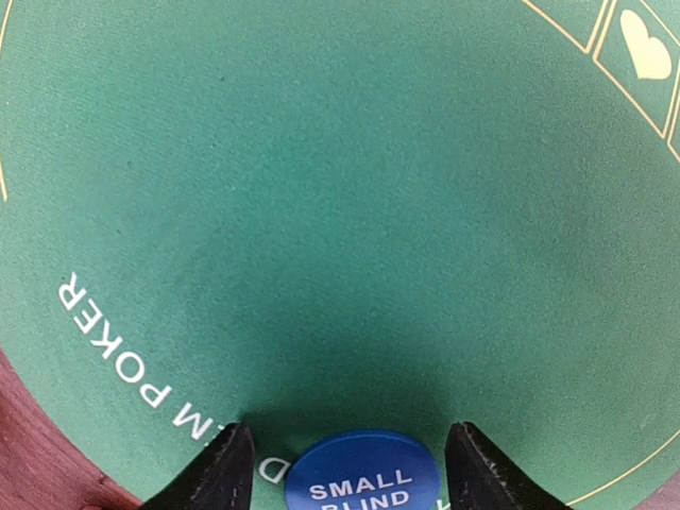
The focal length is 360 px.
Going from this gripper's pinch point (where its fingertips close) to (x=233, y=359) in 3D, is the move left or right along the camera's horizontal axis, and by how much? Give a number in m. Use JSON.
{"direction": "left", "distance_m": 0.032}

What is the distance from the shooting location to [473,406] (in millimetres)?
97

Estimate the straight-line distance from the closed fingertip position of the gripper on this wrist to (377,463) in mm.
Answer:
11

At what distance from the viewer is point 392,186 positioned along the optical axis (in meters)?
0.089

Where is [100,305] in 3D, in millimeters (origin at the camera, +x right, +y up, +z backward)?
(-71, -15, -87)

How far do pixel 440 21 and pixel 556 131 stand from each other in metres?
0.046

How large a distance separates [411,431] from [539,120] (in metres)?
0.098

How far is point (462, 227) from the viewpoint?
0.299 feet

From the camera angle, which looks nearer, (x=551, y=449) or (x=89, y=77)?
(x=89, y=77)

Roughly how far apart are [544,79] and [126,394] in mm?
158

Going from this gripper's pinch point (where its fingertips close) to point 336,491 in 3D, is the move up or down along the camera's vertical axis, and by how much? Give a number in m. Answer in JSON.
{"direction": "down", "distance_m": 0.017}

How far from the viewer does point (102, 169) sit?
8.3 centimetres

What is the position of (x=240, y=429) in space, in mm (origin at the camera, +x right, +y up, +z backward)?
(-29, -49, -89)

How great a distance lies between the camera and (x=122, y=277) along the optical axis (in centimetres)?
8.7

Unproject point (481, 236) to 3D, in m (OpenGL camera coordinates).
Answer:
(0.036, 0.004, -0.092)

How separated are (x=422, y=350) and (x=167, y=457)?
0.285 feet

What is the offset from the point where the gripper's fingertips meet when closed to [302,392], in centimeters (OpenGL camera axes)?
(-1.3, 1.7, -0.1)

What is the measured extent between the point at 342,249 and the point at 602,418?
11.7 cm

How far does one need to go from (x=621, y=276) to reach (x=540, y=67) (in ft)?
0.239

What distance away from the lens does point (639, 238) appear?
9.6cm

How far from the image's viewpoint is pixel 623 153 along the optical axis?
0.303 feet

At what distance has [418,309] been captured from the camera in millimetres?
92

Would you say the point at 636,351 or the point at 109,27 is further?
the point at 636,351

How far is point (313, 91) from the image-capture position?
85mm

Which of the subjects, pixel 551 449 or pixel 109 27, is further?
pixel 551 449
